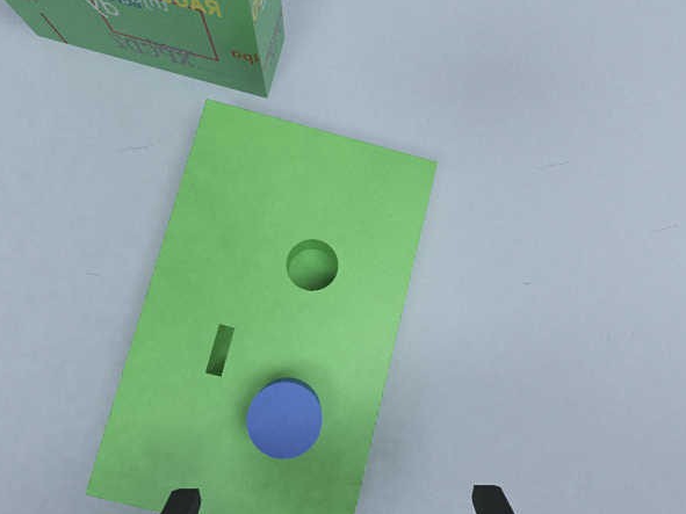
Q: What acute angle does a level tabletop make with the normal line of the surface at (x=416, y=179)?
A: 90 deg
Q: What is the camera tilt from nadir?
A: 11 deg
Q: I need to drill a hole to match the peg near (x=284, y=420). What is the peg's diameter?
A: 1 in
